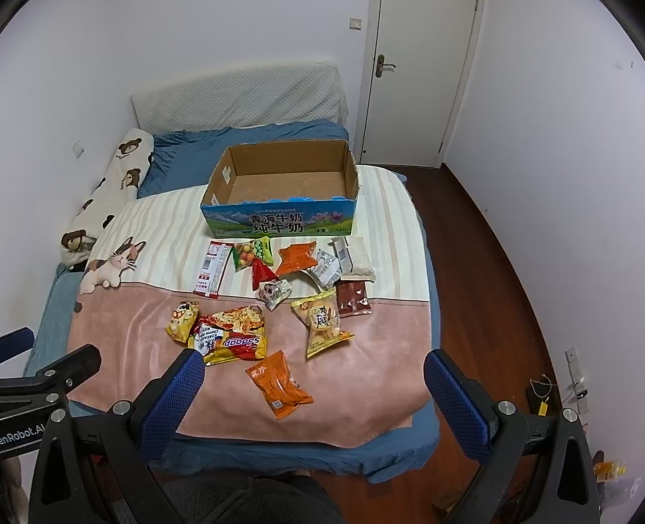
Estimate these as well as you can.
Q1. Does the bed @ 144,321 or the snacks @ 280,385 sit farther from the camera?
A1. the bed

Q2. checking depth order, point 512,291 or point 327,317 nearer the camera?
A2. point 327,317

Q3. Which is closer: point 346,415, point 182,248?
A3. point 346,415

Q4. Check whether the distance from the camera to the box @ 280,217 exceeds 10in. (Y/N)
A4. Y

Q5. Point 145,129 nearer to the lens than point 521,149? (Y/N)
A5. N

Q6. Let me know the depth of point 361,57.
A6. 62.5in

